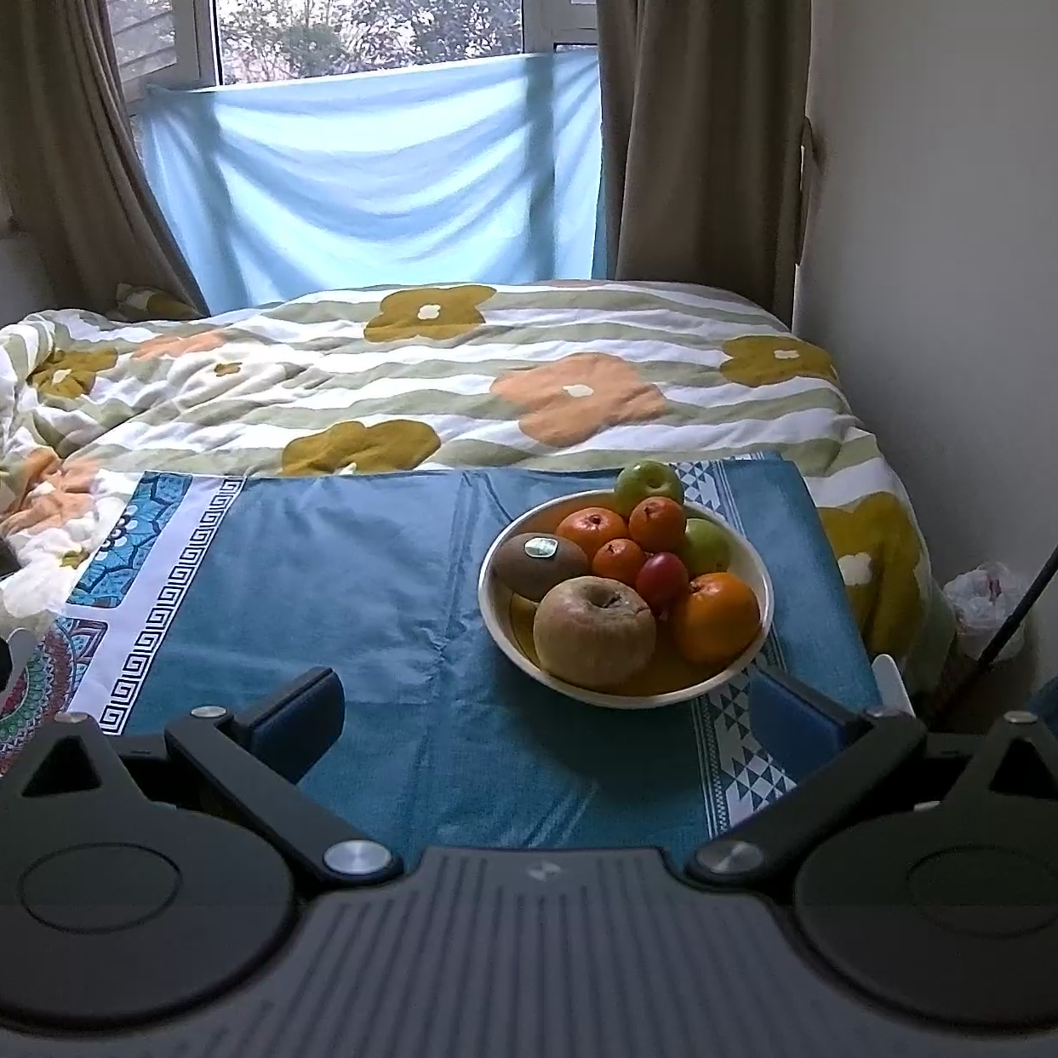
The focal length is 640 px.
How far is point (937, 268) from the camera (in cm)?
89.0
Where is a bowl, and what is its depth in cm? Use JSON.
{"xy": [759, 569], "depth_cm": 42.8}
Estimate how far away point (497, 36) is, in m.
1.292
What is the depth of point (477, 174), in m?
1.512
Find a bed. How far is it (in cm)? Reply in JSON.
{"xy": [448, 383], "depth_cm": 107.5}
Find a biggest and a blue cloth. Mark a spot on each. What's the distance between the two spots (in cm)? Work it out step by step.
Biggest: pixel (596, 634), depth ≈ 35.0 cm
Blue cloth: pixel (363, 579), depth ≈ 47.7 cm
Difference in the image plane ≈ 16.8 cm
Depth difference = 47.7 - 35.0 = 12.7 cm
Distance = √(difference in the image plane² + depth difference²) = √(16.8² + 12.7²) = 21.1 cm
